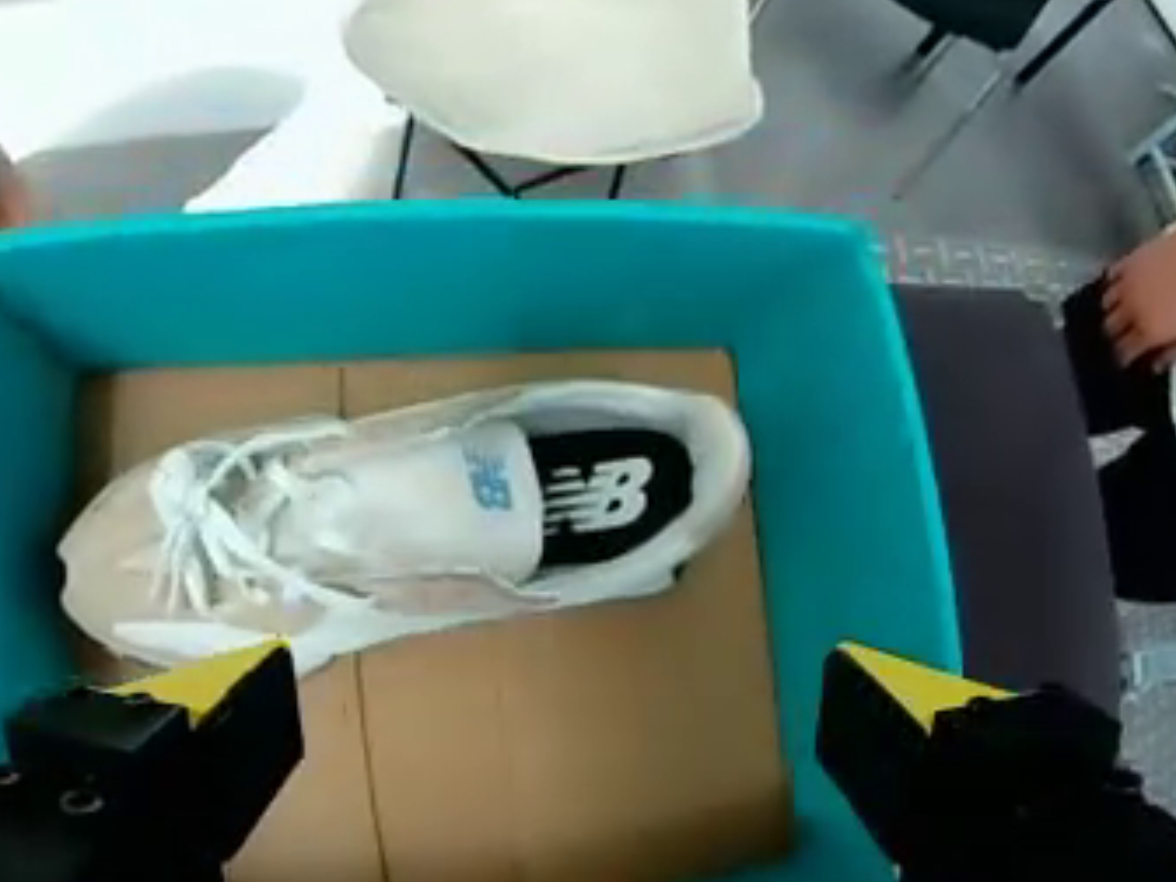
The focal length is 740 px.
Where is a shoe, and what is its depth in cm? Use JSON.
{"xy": [526, 498], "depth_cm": 27.0}
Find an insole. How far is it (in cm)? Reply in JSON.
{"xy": [621, 481], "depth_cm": 32.1}
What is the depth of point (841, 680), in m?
0.107
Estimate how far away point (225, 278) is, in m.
0.258
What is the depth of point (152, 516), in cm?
24.9
